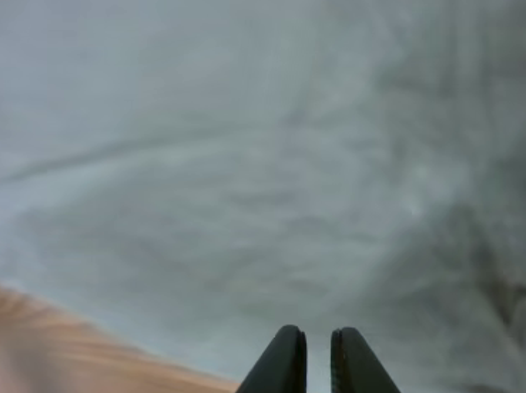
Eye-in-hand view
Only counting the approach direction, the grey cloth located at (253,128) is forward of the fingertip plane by 9.5 centimetres.
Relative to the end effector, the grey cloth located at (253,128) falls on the left.
